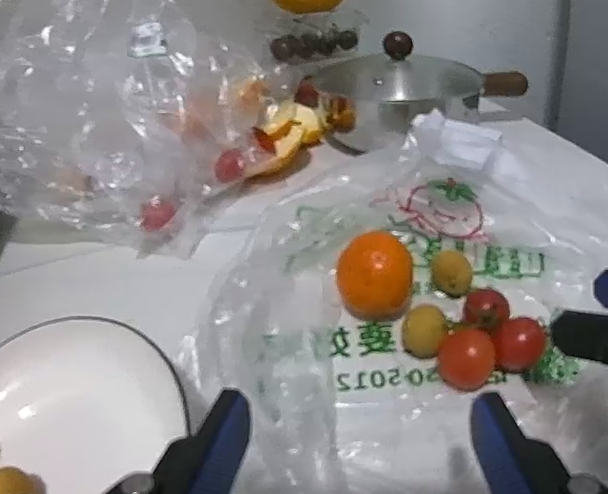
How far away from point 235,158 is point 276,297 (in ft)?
0.488

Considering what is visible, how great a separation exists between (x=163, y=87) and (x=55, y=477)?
0.280 metres

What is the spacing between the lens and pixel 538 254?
10.00 inches

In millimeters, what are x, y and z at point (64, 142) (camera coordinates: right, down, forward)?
(-186, -83, 297)

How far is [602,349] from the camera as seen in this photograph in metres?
0.122

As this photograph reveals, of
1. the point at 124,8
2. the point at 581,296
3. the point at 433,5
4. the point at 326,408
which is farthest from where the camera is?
the point at 433,5

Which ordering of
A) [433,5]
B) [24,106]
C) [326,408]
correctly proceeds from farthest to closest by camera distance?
[433,5]
[24,106]
[326,408]

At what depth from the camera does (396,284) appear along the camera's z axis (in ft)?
0.721

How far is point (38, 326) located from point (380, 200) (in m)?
0.224

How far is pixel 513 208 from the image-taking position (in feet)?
0.854

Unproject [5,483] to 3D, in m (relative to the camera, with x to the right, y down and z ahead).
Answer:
(-0.141, 0.101, 0.144)

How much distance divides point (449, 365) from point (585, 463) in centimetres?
8.1

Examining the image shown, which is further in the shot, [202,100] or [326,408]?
[202,100]

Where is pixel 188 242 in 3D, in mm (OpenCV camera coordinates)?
(-87, -5, 322)

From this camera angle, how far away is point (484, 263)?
26.0cm

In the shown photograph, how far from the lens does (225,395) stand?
4.41 inches

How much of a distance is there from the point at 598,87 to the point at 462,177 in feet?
1.336

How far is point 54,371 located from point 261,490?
140mm

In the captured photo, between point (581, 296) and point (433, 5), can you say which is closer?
point (581, 296)

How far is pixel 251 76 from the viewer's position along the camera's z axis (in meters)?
0.438

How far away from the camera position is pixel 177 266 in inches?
12.00

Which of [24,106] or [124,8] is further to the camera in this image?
[124,8]

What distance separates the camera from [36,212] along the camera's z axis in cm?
33.3
